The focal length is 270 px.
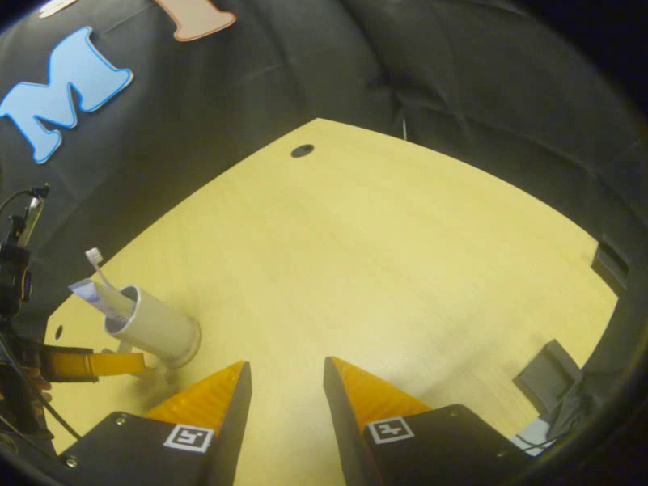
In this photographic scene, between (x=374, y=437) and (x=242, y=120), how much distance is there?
2.156 feet

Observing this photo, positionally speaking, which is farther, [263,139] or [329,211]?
[263,139]

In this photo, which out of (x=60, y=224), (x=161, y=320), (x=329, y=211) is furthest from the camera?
(x=60, y=224)

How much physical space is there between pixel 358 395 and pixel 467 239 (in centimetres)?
22.5

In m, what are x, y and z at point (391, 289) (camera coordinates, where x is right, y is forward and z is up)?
(0.068, 0.251, -0.052)

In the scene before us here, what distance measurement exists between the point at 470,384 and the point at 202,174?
670mm

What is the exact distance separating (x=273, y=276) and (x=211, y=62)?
0.537 m

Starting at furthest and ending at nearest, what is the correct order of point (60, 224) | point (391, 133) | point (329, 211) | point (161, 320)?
point (391, 133)
point (60, 224)
point (329, 211)
point (161, 320)

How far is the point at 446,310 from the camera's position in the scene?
21.7 centimetres

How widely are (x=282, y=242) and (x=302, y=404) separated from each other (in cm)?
23.0

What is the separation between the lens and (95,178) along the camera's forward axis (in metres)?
0.416

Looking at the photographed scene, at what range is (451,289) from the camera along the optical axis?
0.229 metres

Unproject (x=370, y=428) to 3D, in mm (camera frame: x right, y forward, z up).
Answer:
(21, 70, -74)

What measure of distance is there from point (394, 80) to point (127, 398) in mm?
944

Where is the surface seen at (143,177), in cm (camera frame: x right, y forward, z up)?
(-41.8, 48.9, 18.4)

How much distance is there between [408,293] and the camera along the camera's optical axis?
242mm

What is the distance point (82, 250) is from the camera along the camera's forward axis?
0.480 m

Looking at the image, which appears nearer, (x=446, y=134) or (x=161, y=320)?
(x=161, y=320)

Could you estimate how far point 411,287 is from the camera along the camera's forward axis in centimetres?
24.5

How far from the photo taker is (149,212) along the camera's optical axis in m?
0.546

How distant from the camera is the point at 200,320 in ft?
0.987

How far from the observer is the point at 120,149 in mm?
416

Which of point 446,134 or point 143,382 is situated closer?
point 143,382
